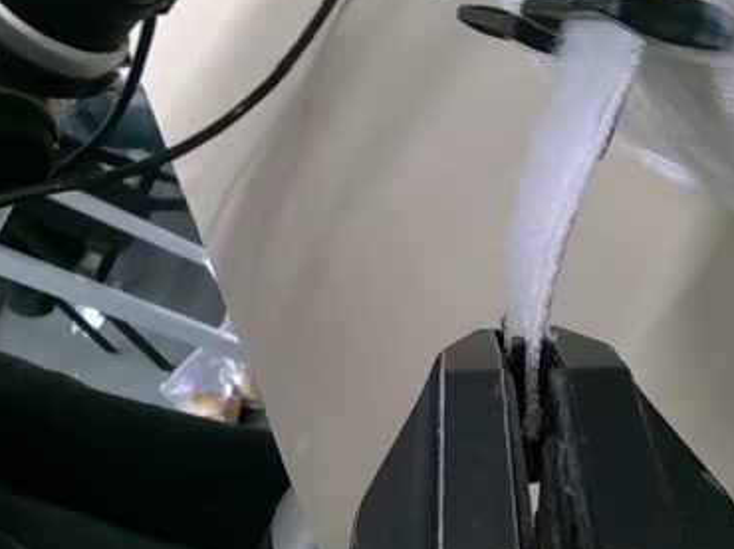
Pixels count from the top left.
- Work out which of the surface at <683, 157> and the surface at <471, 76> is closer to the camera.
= surface at <683, 157>
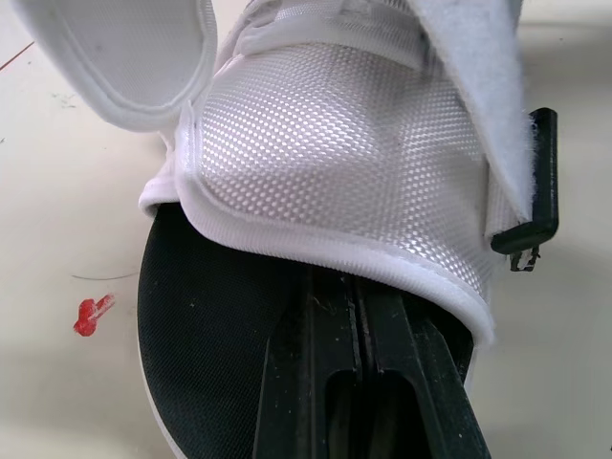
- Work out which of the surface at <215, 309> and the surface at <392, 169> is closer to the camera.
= surface at <392, 169>
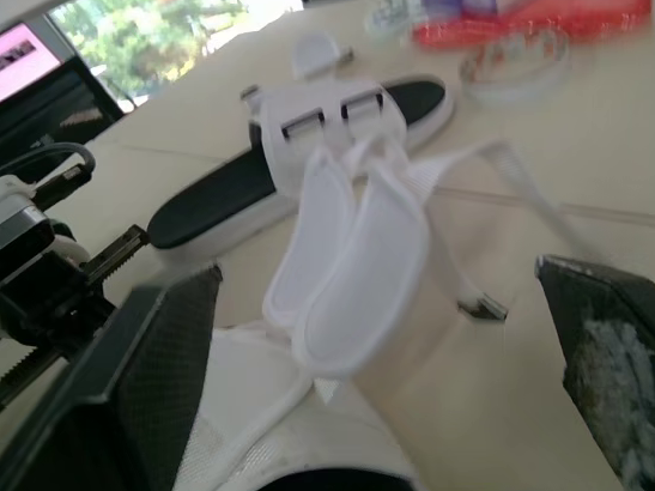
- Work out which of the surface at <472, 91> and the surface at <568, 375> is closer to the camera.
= surface at <568, 375>
